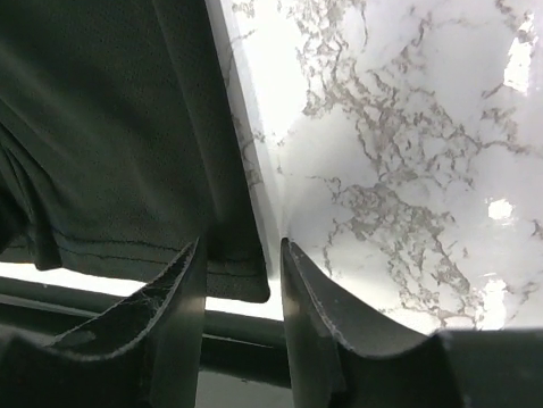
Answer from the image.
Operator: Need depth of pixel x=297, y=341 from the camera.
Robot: That's 10.4 centimetres.
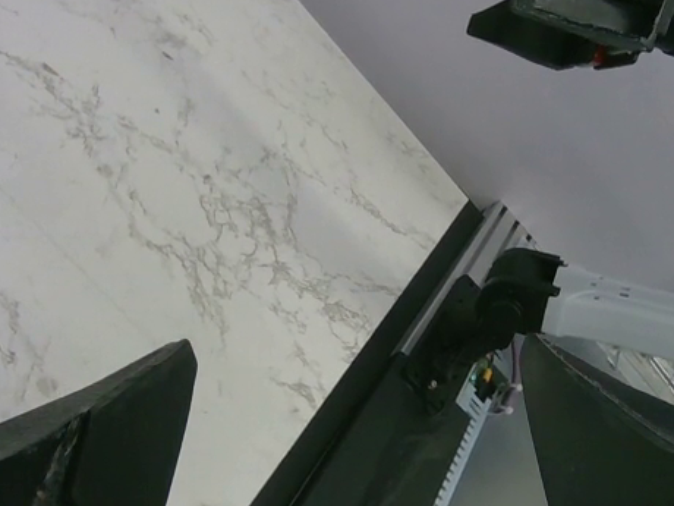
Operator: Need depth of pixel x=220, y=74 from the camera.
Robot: That's 65.1 centimetres.
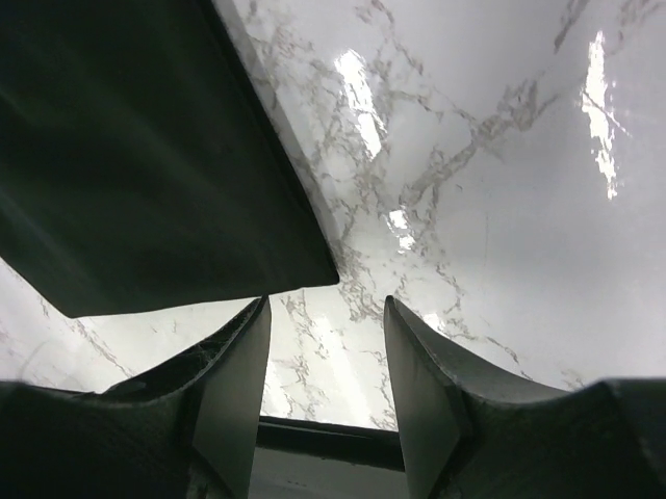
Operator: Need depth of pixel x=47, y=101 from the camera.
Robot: That's 18.0 centimetres.
